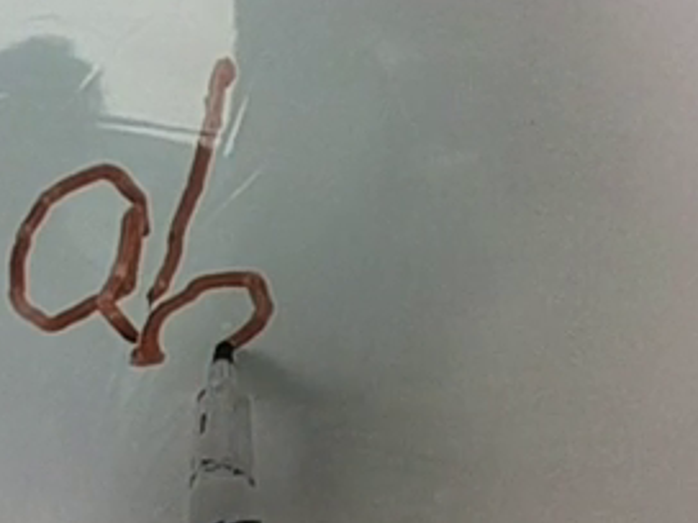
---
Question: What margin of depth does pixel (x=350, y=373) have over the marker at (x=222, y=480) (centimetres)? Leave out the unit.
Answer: 3.5

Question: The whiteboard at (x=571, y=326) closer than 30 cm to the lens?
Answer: yes

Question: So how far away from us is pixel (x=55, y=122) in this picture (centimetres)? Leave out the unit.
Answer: 13.3

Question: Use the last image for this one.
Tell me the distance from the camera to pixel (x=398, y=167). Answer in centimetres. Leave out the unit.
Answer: 13.8

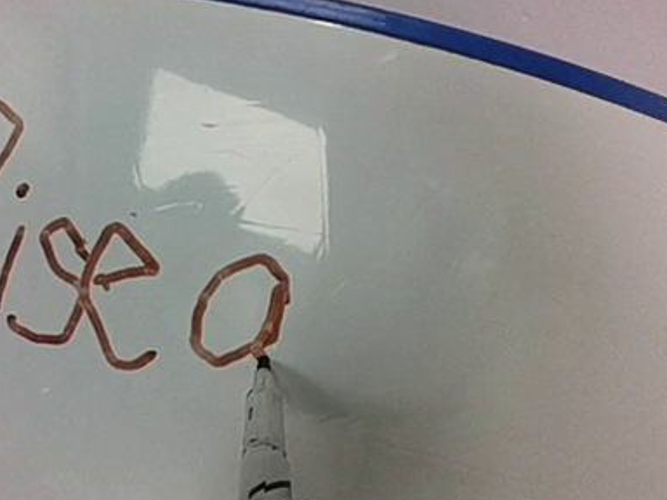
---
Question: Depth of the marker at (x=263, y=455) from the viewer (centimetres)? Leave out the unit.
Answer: 11.0

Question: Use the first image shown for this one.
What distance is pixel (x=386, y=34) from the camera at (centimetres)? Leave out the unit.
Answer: 13.2

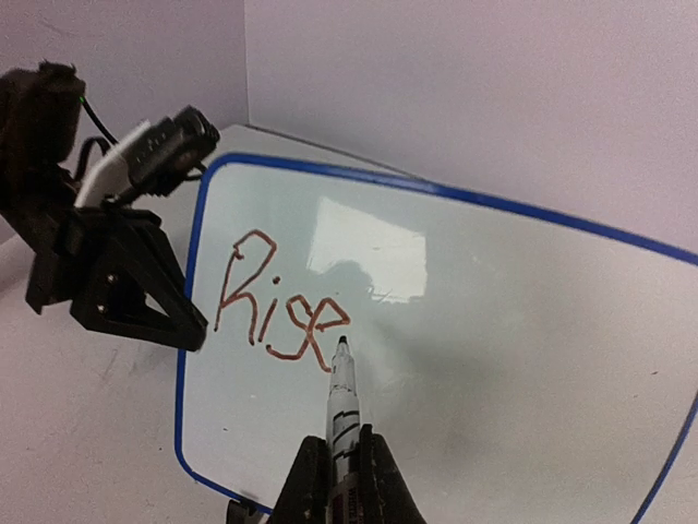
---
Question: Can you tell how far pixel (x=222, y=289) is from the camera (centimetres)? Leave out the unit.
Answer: 19.4

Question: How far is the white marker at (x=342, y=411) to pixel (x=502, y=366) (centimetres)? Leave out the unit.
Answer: 9.6

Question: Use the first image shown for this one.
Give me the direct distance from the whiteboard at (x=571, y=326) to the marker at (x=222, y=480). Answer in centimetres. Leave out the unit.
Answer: 6.7

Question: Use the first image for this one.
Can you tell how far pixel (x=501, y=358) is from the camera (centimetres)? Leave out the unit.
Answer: 14.9

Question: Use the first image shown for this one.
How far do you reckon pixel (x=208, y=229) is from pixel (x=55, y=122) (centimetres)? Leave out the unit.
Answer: 3.0

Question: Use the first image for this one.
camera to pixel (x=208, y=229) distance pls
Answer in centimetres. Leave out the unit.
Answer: 13.9

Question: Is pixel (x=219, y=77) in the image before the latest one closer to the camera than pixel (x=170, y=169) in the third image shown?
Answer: yes

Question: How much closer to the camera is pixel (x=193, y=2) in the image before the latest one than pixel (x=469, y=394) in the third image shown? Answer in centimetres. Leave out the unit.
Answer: 3.8

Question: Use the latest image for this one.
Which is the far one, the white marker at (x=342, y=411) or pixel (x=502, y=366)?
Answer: pixel (x=502, y=366)

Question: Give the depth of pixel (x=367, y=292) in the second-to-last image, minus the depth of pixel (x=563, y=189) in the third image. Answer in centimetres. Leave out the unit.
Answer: -36.4

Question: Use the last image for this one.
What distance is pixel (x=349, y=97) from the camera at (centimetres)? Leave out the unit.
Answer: 65.1

